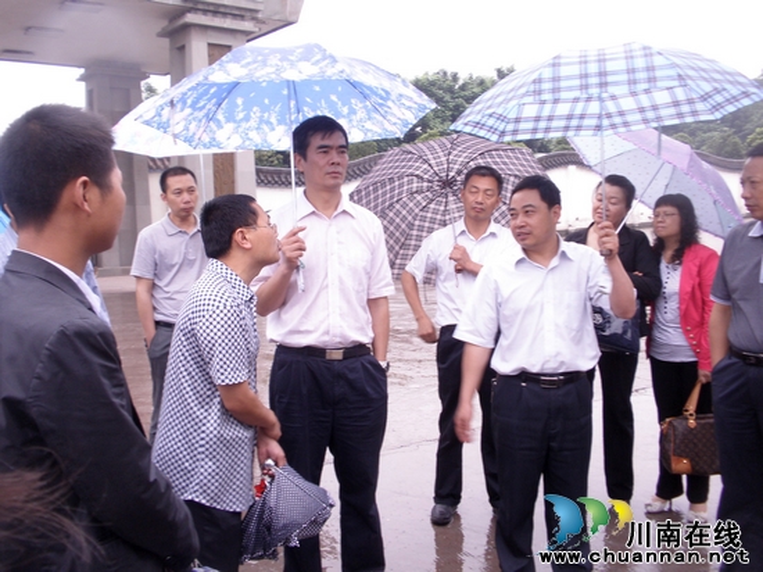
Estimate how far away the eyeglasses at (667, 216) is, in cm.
400.0
